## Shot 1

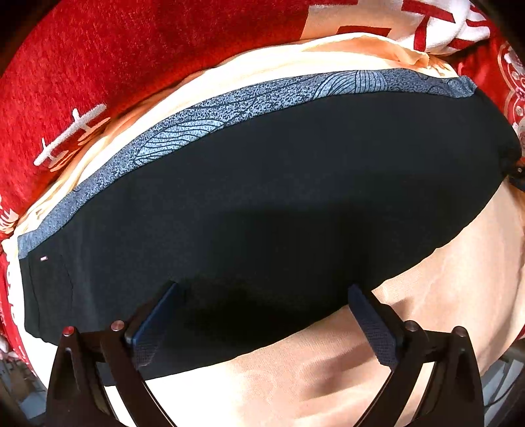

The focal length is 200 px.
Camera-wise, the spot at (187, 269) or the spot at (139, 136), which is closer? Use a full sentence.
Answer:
In this photo, of the spot at (187, 269) and the spot at (139, 136), the one closer to the camera is the spot at (187, 269).
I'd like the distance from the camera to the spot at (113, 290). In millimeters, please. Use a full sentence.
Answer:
The z-distance from the camera to the spot at (113, 290) is 145 mm.
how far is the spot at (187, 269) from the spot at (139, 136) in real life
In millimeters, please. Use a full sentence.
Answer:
As the crow flies, the spot at (139, 136) to the spot at (187, 269) is 140 mm.
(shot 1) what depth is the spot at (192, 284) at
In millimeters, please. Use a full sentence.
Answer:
The camera is separated from the spot at (192, 284) by 132 mm.
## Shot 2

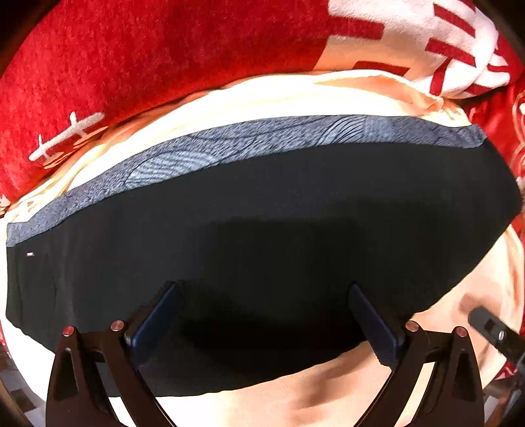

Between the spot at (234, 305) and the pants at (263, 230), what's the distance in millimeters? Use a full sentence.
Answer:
The spot at (234, 305) and the pants at (263, 230) are 57 mm apart.
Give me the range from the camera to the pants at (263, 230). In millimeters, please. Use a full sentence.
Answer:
The range from the camera to the pants at (263, 230) is 143 mm.
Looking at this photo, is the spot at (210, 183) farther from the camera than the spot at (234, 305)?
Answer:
Yes.
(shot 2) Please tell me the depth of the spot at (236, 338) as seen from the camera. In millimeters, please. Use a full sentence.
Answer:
Measured from the camera, the spot at (236, 338) is 123 mm away.
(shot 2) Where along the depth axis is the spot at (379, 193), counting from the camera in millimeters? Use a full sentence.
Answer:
Judging by eye, the spot at (379, 193) is 148 mm from the camera.
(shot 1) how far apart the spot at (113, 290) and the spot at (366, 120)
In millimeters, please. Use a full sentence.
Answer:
As the crow flies, the spot at (113, 290) to the spot at (366, 120) is 276 mm.
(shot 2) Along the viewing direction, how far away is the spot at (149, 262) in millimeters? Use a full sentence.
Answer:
The camera sees the spot at (149, 262) at a depth of 135 mm.
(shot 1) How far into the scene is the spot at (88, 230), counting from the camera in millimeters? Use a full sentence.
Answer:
The camera is separated from the spot at (88, 230) by 162 mm.
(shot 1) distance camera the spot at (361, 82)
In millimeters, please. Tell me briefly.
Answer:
The spot at (361, 82) is at a depth of 144 mm.
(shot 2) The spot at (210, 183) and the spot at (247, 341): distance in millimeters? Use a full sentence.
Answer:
In the real scene, the spot at (210, 183) and the spot at (247, 341) are separated by 119 mm, point to point.
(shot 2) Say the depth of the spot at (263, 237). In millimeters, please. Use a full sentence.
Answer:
The camera sees the spot at (263, 237) at a depth of 143 mm.
